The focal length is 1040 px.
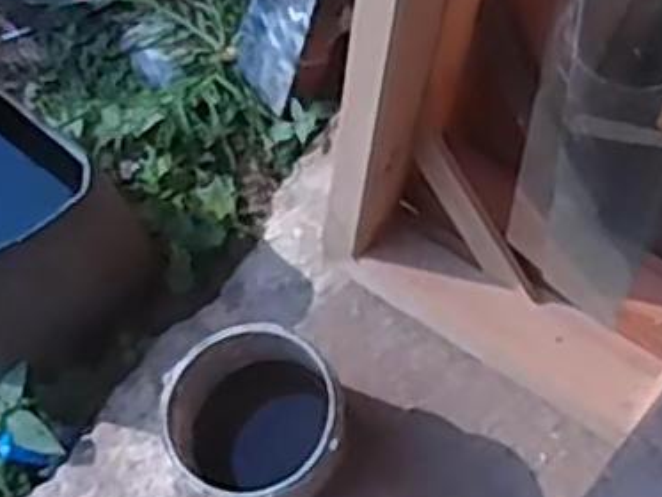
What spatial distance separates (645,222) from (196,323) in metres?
0.61

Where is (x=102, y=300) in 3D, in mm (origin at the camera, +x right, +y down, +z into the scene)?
(-287, 64, 1388)

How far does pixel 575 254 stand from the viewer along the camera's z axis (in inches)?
48.22

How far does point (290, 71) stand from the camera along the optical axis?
1.50 metres

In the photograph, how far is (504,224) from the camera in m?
1.23

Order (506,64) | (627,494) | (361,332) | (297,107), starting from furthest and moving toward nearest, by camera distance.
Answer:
(297,107) > (361,332) > (506,64) > (627,494)

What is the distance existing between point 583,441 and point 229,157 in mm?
652

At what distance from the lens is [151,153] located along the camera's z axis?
1522mm

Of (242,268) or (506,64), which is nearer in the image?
(506,64)

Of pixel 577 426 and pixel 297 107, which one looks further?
pixel 297 107

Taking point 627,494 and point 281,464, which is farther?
point 281,464

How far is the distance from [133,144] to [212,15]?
255 millimetres

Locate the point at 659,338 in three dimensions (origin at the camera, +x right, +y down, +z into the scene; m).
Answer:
(0.394, 0.108, 1.227)

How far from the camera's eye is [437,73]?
1.13 m

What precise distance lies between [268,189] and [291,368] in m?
0.30

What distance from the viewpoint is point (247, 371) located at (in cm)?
135.1

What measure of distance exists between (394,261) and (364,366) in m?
0.14

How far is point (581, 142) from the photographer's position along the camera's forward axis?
1377mm

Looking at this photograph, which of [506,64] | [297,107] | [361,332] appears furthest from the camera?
[297,107]

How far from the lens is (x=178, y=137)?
60.32 inches

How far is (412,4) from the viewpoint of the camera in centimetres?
95.6

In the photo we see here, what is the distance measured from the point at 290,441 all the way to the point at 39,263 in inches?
14.88

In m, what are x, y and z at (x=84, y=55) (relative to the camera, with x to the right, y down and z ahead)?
(-0.376, -0.299, 1.650)
